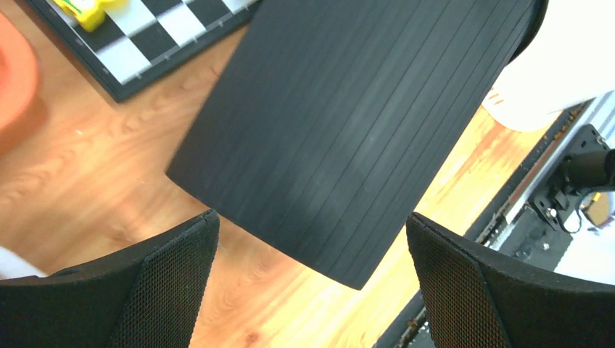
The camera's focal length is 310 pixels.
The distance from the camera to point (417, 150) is 18.7 centimeters.
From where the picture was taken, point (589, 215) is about 50.9 centimeters away.
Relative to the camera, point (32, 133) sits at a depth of 29.6 centimeters.
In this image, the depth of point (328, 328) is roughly 36.4 centimeters.
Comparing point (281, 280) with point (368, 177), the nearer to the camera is point (368, 177).
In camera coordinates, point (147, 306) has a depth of 8.7 centimeters.
